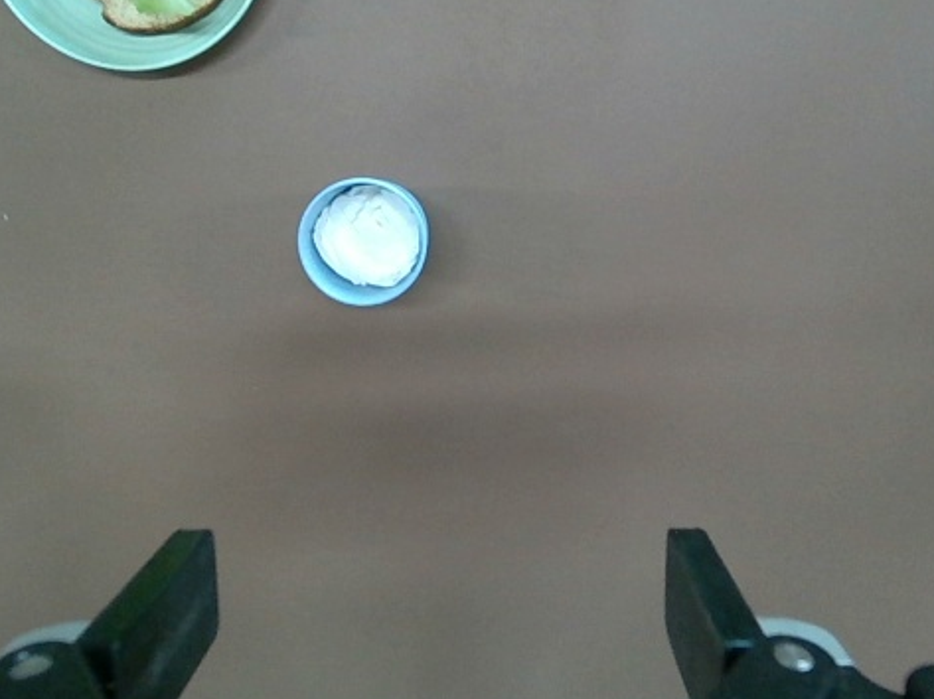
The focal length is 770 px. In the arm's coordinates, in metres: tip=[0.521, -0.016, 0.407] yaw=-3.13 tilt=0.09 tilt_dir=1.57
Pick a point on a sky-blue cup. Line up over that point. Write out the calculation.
Sky-blue cup: at (330, 283)
Going straight down, the gripper lands at: (478, 244)
Error right in the picture ~ -0.100 m
Error up in the picture ~ -0.016 m
Picture right, in the arm's axes = (cos(yaw), sin(yaw)) = (cos(-3.13), sin(-3.13)) = (-1.000, -0.012)
Picture up, in the arm's axes = (-sin(yaw), cos(yaw)) = (0.012, -1.000)
Move = error right * picture right + error up * picture up = -0.100 * (-1.000, -0.012) + (-0.016) * (0.012, -1.000) = (0.100, 0.017) m
Target = tip + move = (0.521, -0.016) + (0.100, 0.017) = (0.621, 0.001) m
Distance to move = sqrt(0.100**2 + 0.017**2) = 0.101 m
Lined up already (within 0.02 m)? 0.101 >= 0.02, so no
